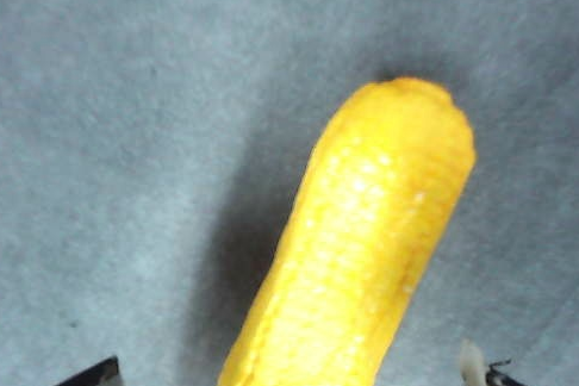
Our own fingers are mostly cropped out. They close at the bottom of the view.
State the gripper-frame displacement from the fingertips to the corn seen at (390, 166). No need to be exact. -> 1 in to the right, then 2 in up, then 1 in forward
